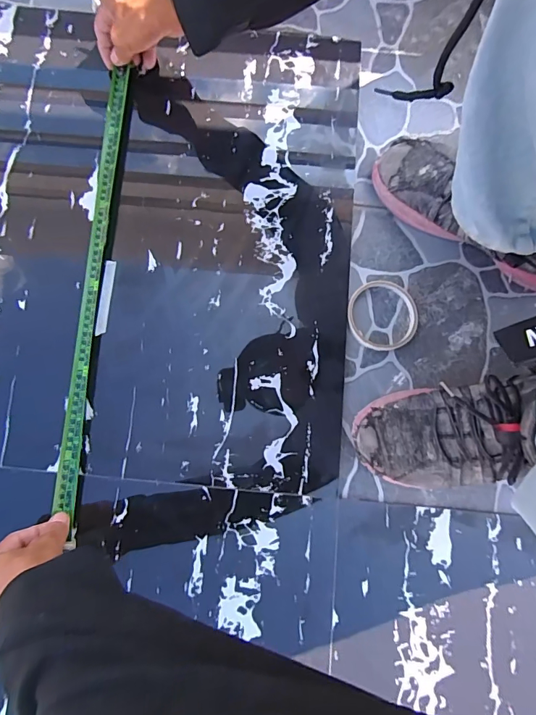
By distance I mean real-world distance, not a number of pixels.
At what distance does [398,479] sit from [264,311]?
0.239 meters

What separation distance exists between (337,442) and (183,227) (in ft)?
1.041

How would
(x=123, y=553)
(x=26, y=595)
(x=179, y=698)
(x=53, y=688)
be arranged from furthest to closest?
(x=123, y=553) → (x=26, y=595) → (x=53, y=688) → (x=179, y=698)

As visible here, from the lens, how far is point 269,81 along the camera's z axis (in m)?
0.523

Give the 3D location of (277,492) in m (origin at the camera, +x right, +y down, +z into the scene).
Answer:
(0.010, 0.150, 0.473)

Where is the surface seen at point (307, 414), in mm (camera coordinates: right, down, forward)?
(45, 65, 482)

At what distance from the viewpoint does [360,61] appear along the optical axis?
0.538m

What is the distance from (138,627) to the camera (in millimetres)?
248

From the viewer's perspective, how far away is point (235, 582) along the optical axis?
45.9cm

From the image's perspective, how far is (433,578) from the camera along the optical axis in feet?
1.574

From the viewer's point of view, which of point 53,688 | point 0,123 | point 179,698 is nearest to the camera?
point 179,698

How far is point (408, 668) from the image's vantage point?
0.465 m

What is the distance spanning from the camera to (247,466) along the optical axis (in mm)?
474

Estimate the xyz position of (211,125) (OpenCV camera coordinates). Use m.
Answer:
(-0.073, -0.302, 0.511)

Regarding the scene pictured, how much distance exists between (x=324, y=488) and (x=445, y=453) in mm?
134

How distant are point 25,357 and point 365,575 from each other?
456 millimetres

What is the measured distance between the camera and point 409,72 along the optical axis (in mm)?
545

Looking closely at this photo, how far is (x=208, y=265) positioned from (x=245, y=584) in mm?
360

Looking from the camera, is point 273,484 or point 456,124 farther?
point 456,124

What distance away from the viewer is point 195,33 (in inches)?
14.82

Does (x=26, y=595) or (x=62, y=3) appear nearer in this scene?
(x=26, y=595)

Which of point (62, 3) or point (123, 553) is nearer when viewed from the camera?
point (123, 553)

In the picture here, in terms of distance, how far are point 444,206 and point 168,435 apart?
16.34 inches
